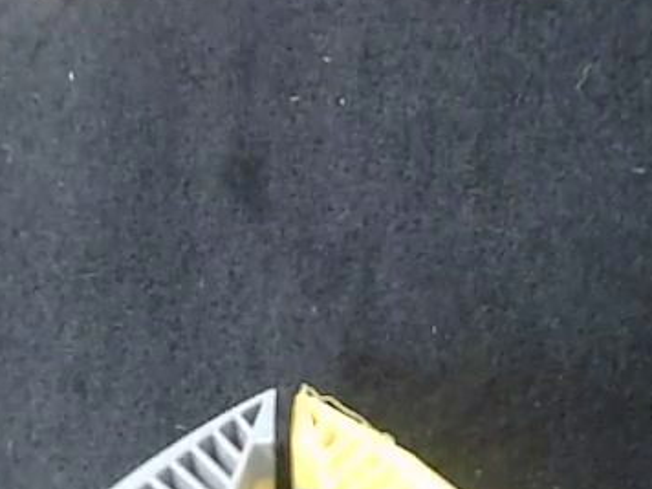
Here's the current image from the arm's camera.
the surface at [17, 477] depth	6 in
the surface at [363, 312] camera distance	6 in
the surface at [97, 21] → the surface at [543, 171] length	4 in
measured distance the surface at [59, 103] to the surface at [352, 176]	2 in
depth at the surface at [315, 345]	6 in
camera depth of the surface at [97, 21]	6 in
the surface at [352, 176] depth	6 in
